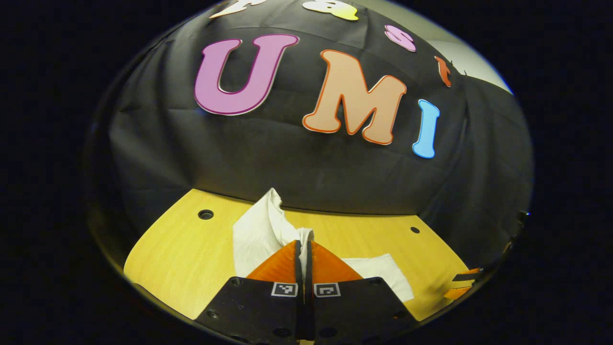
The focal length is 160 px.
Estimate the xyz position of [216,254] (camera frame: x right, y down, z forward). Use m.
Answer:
(-0.210, 0.207, 0.267)

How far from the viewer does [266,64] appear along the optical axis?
0.937 ft

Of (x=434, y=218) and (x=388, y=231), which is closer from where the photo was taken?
(x=388, y=231)

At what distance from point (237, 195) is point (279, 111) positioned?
1.090 feet

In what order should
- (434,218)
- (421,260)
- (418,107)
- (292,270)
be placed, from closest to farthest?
(292,270), (421,260), (418,107), (434,218)

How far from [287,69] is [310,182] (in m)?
0.386

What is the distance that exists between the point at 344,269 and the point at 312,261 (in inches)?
0.95

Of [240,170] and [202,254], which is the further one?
[240,170]

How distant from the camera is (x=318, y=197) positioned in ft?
1.706

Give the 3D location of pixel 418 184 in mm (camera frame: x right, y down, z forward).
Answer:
(511, 44, 567)

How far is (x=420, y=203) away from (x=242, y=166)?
84.0 centimetres

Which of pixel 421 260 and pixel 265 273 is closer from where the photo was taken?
pixel 265 273

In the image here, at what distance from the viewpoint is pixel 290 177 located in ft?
1.533

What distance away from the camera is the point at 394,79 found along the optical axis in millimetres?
355

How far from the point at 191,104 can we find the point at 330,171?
1.600 feet

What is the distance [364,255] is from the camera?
1.190 ft

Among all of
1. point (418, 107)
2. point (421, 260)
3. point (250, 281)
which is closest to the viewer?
point (250, 281)

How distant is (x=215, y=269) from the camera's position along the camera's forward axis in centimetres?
22.5

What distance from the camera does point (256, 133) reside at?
385mm

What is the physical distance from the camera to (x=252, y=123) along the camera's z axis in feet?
1.209

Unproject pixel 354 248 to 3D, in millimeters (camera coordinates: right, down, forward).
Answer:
(142, 243, 390)

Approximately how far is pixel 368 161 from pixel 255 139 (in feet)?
1.176

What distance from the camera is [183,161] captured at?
375 mm
